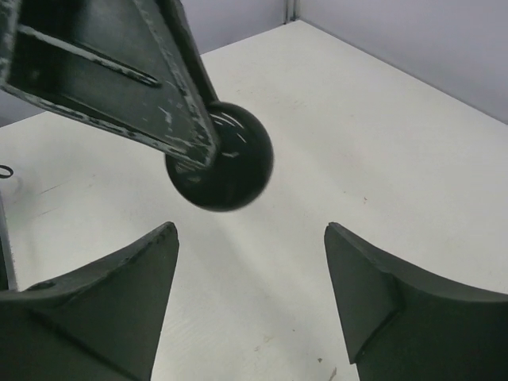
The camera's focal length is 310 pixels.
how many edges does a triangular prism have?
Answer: 9 edges
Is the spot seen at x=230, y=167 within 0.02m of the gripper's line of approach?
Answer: Nope
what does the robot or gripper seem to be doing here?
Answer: It seems to be working over a pale surface with its jaws open and holding nothing, but the exact task isn't clear.
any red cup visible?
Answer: No, no red cup.
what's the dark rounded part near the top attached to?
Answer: It's at the end of a dark, straight-edged piece that comes in from the top left.
